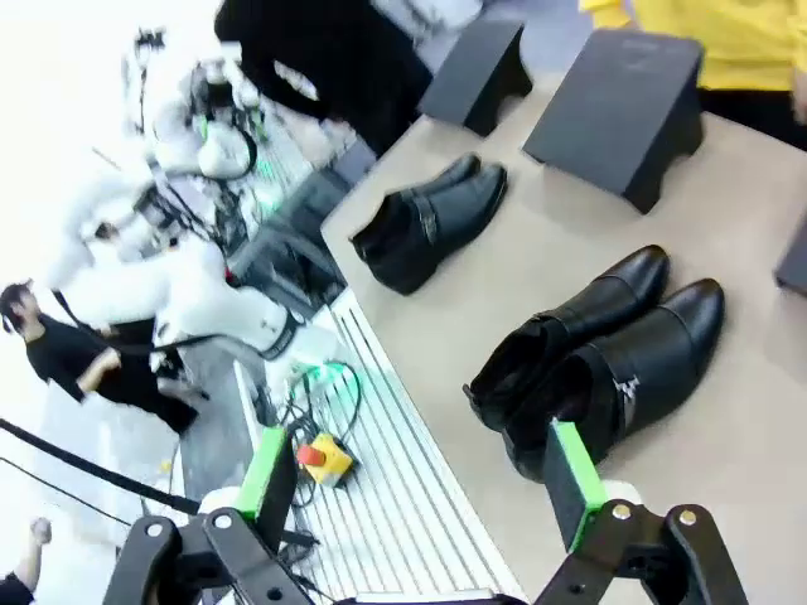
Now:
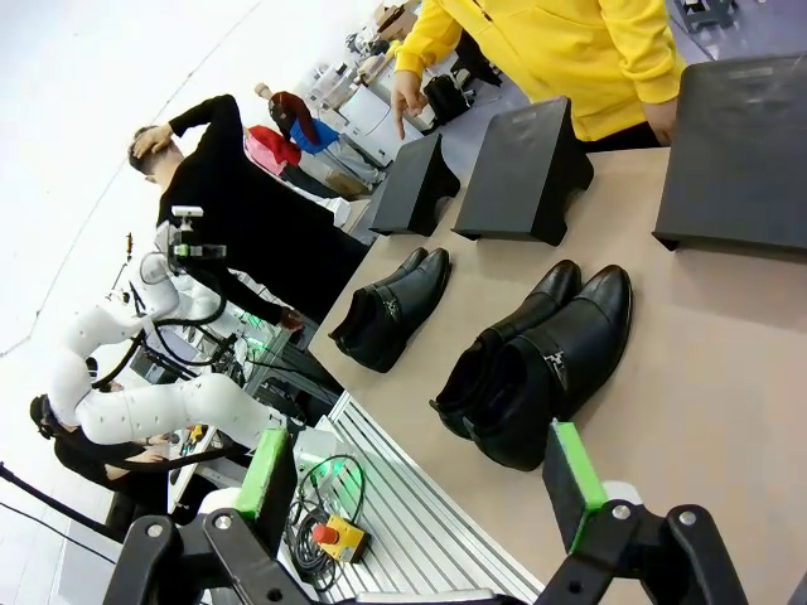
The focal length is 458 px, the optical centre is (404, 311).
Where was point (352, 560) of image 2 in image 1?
[335, 485]
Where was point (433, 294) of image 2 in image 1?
[480, 217]
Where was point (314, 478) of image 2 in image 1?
[307, 381]
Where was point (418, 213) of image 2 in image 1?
[477, 111]
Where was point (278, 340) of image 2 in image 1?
[289, 201]
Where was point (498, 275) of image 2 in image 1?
[564, 222]
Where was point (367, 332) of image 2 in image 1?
[395, 248]
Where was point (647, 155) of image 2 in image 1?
[776, 148]
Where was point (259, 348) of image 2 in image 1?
[267, 209]
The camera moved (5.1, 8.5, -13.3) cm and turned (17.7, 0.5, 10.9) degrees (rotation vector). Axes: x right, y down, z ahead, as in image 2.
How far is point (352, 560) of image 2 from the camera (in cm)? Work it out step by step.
In image 1: (335, 485)
Lens distortion: too large to triangulate
Estimated depth ≈ 82.9 cm
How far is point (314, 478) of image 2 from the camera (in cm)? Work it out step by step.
In image 1: (307, 381)
Lens distortion: too large to triangulate
Estimated depth ≈ 104.8 cm
